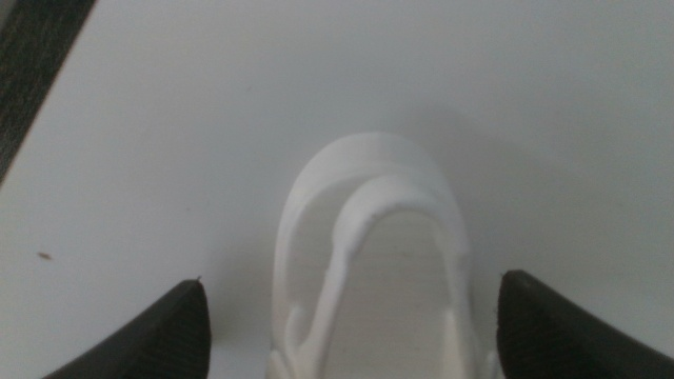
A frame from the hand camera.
From where this photo was taken, how far away is the shoe near x=369, y=264? No need to be exact. Answer: about 135 mm
Find the depth of the surface at x=140, y=273. No need to be exact. Answer: about 134 mm
Find the distance between the surface at x=449, y=182 and the shoe near x=369, y=264. No need to be exact. Answer: about 34 mm
Range to the surface at x=365, y=83? No need to be exact. Answer: about 138 mm
depth of the surface at x=623, y=142
No need to be exact. Answer: about 146 mm
Find the distance between the surface at x=576, y=73 and the surface at x=444, y=78. No need to be exact. Answer: about 41 mm
Is the surface at x=576, y=73 more distant from the camera than 70 mm? Answer: yes
